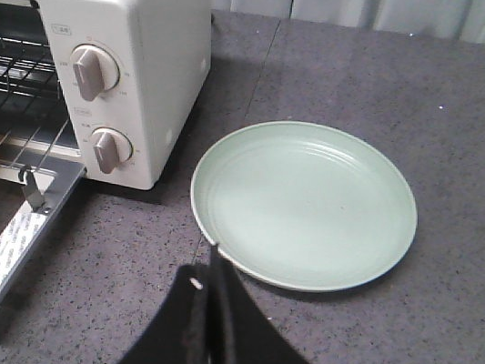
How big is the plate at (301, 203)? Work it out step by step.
Actual span: about 19.4 cm
Opposite edges: (194, 170), (410, 242)
Span in the image = sqrt((410 - 194)^2 + (242 - 170)^2) = 228 px
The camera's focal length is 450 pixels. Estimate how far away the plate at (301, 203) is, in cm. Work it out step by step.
Depth = focal length * actual span / span in the image = 450 * 19.4 / 228 = 38.3 cm
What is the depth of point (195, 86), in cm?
47.4
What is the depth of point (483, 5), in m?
0.601
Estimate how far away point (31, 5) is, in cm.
29.3
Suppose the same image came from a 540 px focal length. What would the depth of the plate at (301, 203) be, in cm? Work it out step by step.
Depth = focal length * actual span / span in the image = 540 * 19.4 / 228 = 45.9 cm
